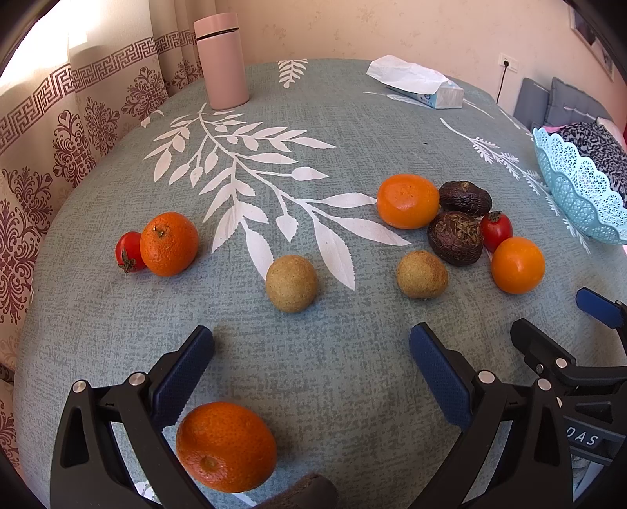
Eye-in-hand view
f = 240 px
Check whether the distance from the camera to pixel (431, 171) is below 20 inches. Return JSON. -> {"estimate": true}
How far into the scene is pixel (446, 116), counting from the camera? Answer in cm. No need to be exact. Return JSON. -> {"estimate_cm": 27}
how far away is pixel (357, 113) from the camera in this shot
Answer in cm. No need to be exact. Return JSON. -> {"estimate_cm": 26}
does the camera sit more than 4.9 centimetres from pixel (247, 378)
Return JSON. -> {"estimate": true}
